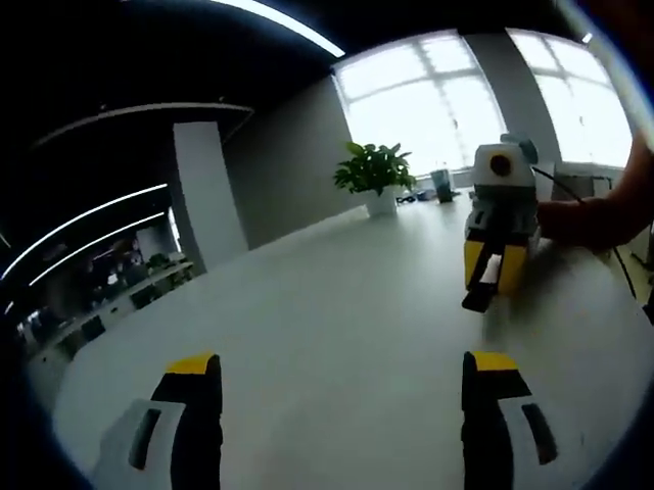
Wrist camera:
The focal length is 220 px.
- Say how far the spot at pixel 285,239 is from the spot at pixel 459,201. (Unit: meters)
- Somewhere around 0.83 m.
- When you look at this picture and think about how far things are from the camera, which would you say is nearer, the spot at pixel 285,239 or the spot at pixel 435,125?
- Closer: the spot at pixel 285,239
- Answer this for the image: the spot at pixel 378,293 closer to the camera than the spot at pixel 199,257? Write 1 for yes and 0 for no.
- 1
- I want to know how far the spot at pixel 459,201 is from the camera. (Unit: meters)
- Depth: 0.83 m.
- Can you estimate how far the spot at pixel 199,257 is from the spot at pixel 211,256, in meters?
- Around 0.13 m, point to point.
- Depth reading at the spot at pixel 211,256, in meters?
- Roughly 2.05 m from the viewpoint.
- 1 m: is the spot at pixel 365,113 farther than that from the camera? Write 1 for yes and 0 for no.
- 1
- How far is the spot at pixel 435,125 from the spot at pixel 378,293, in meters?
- Estimated: 2.30 m.
